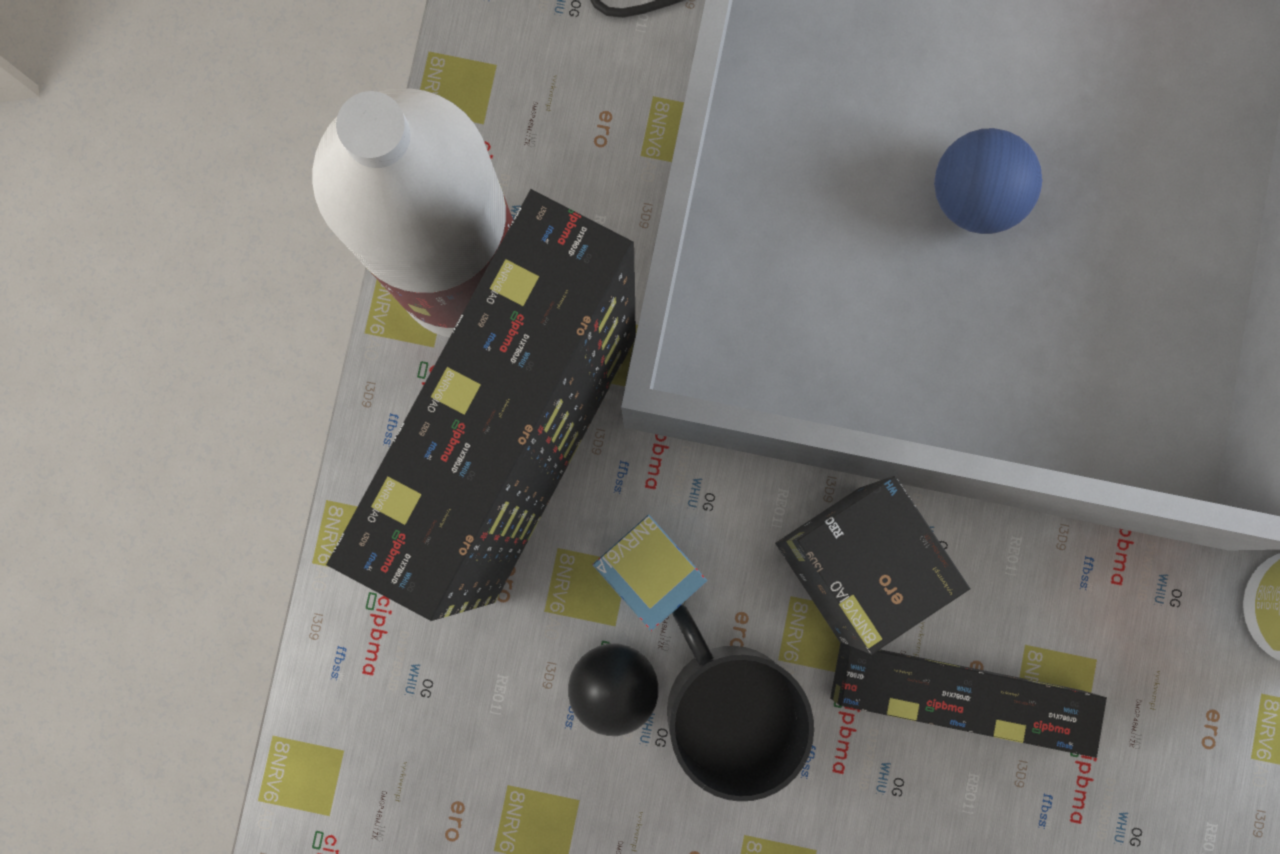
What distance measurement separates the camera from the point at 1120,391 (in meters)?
0.901

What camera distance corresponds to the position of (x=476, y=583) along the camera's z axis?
0.721 meters

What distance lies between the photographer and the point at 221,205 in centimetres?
163.0

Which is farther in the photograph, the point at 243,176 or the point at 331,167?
the point at 243,176

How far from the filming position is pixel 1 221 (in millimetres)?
1629

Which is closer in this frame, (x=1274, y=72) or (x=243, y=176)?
(x=1274, y=72)

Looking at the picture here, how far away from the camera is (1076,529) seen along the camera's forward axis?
0.895 meters

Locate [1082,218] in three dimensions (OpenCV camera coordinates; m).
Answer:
(0.293, -0.138, 0.912)

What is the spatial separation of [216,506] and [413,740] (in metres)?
0.800

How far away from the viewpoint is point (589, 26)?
92.8 centimetres

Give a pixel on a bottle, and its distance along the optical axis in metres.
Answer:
(412, 199), 0.643 metres

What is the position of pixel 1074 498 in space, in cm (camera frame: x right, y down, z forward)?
(24.5, 4.0, 77.7)

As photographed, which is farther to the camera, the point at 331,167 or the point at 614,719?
the point at 614,719

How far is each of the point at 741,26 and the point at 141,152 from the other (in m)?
0.973

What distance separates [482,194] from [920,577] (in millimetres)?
318

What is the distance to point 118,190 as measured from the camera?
1.632m

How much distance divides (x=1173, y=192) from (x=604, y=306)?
0.466 metres

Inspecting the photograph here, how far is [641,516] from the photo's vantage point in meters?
0.896
